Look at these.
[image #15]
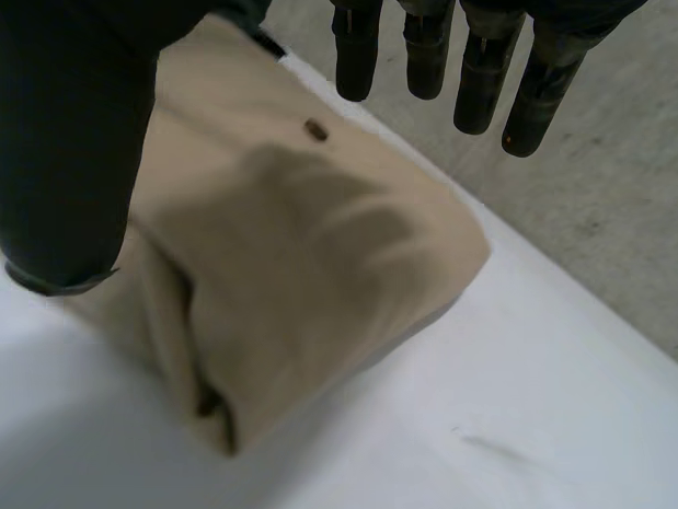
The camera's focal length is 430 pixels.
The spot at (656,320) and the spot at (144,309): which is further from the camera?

The spot at (656,320), by depth.

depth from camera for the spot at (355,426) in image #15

Its depth is about 17.4 cm.

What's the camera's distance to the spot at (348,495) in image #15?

About 14.8 cm.

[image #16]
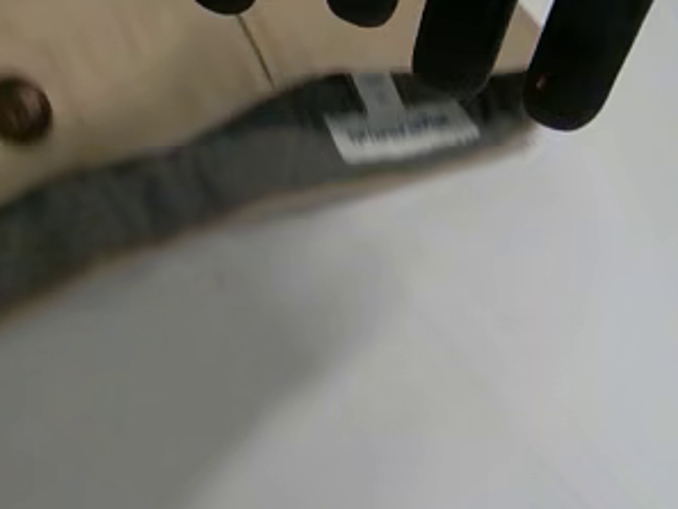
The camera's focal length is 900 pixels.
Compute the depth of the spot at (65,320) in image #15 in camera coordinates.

The camera is 14.3 cm from the spot at (65,320) in image #15.

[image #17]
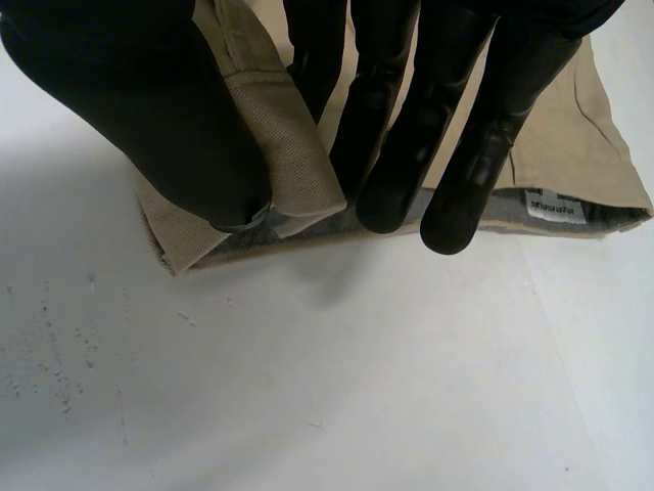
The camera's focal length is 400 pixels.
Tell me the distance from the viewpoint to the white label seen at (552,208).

Maybe 27.4 cm.

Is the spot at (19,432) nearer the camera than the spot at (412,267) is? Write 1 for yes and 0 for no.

1

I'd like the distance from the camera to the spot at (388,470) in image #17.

Approximately 16.3 cm.

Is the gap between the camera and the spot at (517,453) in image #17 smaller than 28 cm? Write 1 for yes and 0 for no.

1

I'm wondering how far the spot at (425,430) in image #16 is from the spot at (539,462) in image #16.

Roughly 4.2 cm in a straight line.

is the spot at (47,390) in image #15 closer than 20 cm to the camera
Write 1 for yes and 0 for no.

1

